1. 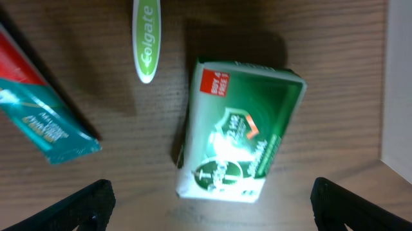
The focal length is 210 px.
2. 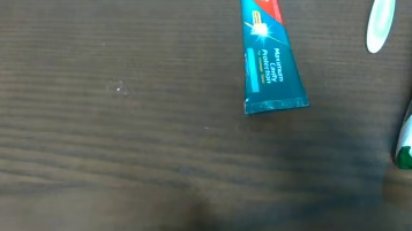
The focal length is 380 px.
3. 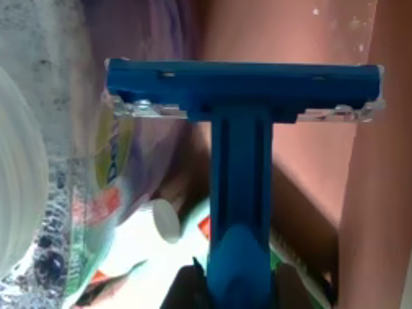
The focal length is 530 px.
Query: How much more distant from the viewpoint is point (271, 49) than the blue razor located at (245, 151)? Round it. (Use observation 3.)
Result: 4 inches.
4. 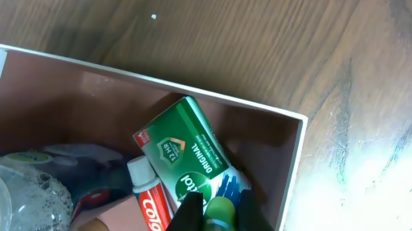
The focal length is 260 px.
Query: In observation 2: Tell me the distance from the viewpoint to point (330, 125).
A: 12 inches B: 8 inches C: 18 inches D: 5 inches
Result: B
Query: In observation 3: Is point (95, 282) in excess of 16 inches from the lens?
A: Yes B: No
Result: B
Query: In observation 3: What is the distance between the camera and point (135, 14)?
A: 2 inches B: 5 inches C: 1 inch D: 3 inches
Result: B
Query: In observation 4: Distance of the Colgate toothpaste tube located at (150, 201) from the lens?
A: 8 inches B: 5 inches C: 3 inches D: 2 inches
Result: A
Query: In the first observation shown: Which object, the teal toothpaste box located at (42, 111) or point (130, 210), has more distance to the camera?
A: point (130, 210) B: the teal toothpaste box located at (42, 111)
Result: A
